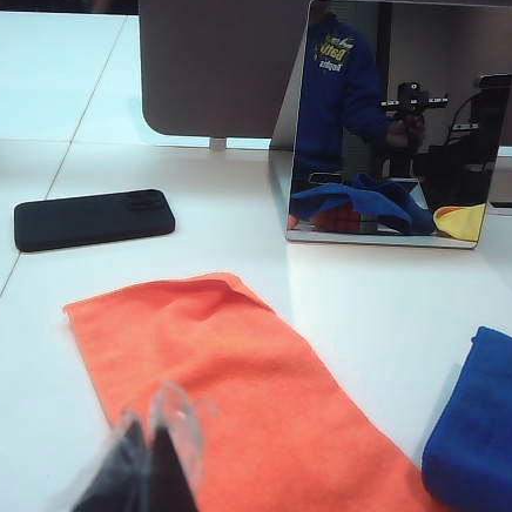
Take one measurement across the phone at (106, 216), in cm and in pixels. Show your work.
Real size ≈ 16.2 cm
Edges: (14, 228), (171, 209)
Apparent size = √((171 - 14)² + (228 - 209)²) = 158 px
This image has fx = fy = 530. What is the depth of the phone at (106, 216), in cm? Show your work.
Distance from the camera = focal length · real size / apparent size = 530 · 16.2 / 158 = 54.3 cm
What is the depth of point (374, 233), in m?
0.547
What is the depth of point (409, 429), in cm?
37.0
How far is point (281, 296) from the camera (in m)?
0.480
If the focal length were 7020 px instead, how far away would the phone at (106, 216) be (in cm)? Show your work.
Distance from the camera = focal length · real size / apparent size = 7020 · 16.2 / 158 = 719.8 cm
